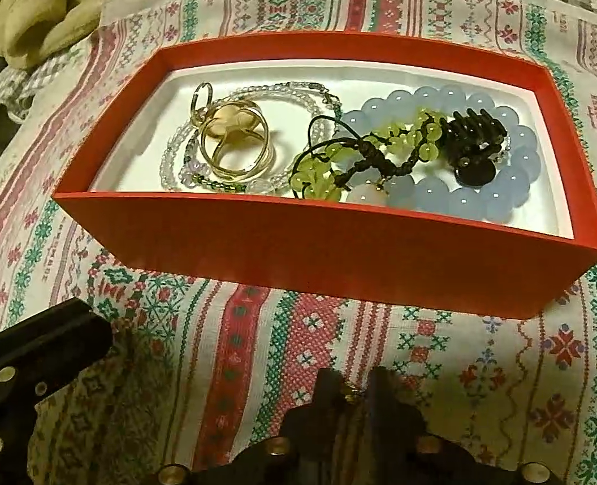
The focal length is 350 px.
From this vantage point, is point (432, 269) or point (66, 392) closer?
point (432, 269)

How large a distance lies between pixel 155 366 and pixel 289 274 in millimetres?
67

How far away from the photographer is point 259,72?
0.14 meters

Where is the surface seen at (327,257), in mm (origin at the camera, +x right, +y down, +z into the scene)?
(8, 4, 102)

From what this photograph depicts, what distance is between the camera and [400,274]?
10.1cm

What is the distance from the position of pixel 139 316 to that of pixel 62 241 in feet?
0.28

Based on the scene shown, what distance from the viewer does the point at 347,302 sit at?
125 millimetres

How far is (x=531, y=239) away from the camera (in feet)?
0.23

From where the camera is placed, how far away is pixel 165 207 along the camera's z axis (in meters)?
0.10

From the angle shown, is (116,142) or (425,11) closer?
(116,142)

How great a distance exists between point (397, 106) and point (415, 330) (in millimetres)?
82

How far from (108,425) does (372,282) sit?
0.12 m

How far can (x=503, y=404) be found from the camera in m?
0.10

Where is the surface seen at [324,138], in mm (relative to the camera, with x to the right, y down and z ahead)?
(8, -37, 121)

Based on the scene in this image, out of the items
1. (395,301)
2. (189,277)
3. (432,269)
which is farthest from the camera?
(189,277)

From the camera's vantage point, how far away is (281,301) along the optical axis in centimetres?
12.8

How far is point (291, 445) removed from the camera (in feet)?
0.24
